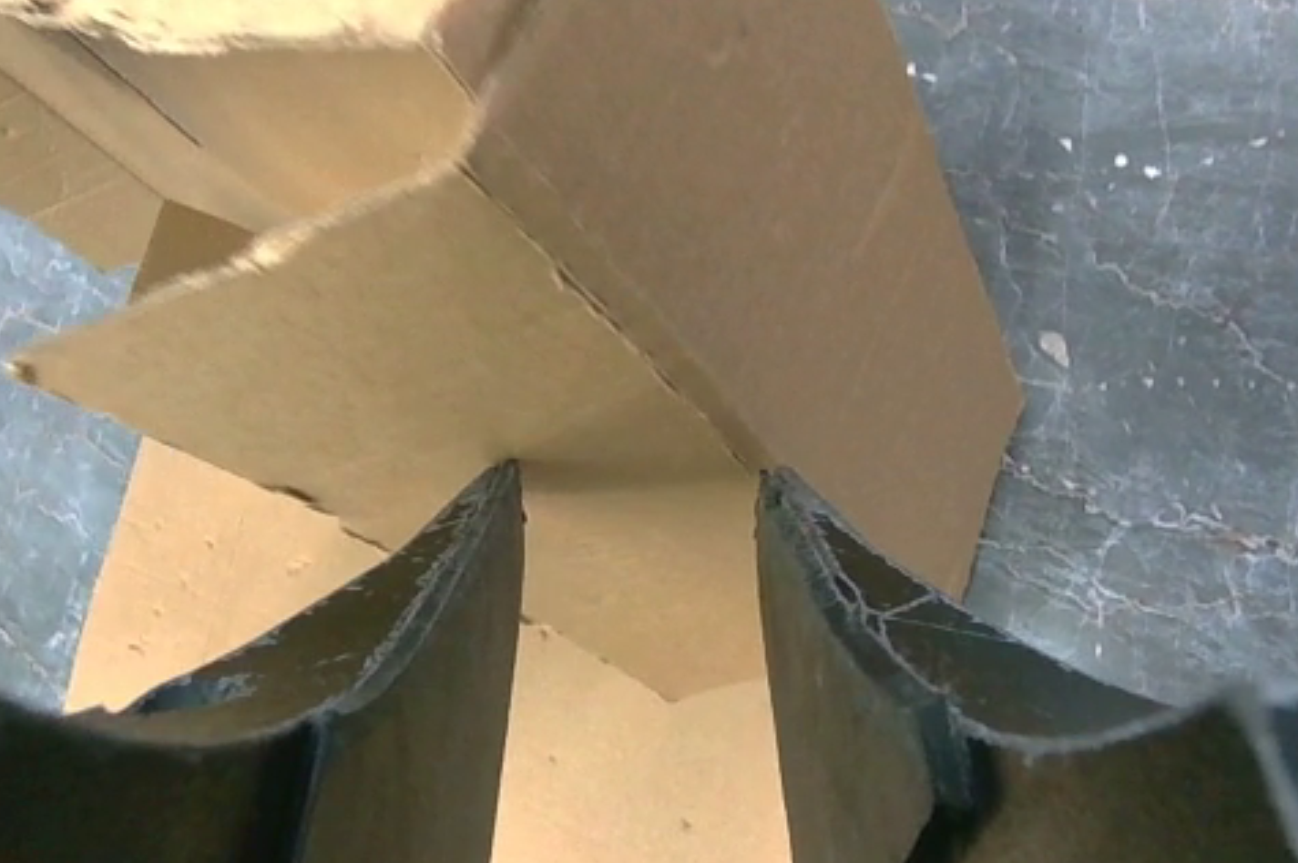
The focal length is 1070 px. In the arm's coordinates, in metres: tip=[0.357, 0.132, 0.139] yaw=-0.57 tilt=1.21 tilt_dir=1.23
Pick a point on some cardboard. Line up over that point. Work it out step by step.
Cardboard: at (495, 20)
Where the gripper would land: (668, 500)
Error right in the image ~ 0.021 m (as if seen from straight overhead; perspective puts the point's pixel left of the landing spot)
Error up in the image ~ 0.035 m
Image right, in the arm's axes = (cos(yaw), sin(yaw)) = (cos(-0.57), sin(-0.57)) = (0.842, -0.540)
Image up, in the arm's axes = (-sin(yaw), cos(yaw)) = (0.540, 0.842)
Move = error right * image right + error up * image up = 0.021 * (0.842, -0.540) + 0.035 * (0.540, 0.842) = (0.037, 0.018) m
Target = tip + move = (0.357, 0.132) + (0.037, 0.018) = (0.394, 0.150) m
Distance to move = sqrt(0.037**2 + 0.018**2) = 0.041 m
Already lined up (within 0.02 m)? 0.041 >= 0.02, so no
